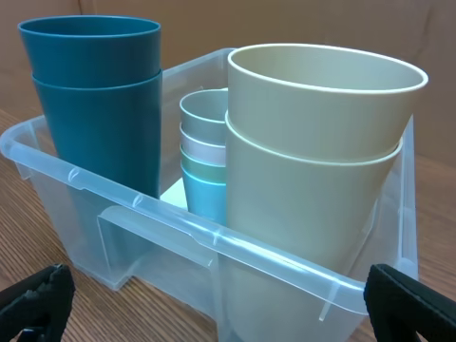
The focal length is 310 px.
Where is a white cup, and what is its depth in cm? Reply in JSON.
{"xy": [323, 99], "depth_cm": 11.8}
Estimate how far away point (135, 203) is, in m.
0.17
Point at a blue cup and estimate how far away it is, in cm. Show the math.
Pixel: (92, 51)
Endpoints: (27, 51), (160, 51)
Apparent span = 160 - 27 = 133 px
Actual span ≈ 8.0 cm
Depth = focal length * actual span / apparent span = 310 * 8.0 / 133 = 18.6 cm
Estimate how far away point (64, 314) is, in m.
0.09
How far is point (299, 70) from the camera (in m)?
0.19
